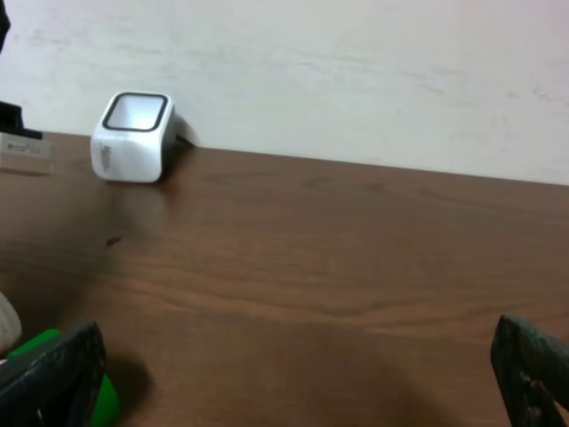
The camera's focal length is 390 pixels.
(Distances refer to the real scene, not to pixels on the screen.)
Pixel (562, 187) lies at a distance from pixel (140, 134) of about six hundred thirty millimetres.
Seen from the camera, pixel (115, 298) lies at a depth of three hundred twenty-eight millimetres.
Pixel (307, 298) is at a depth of three hundred forty-four millimetres.
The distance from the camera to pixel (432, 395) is two hundred sixty-nine millimetres.
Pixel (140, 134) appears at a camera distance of four hundred eighty millimetres.
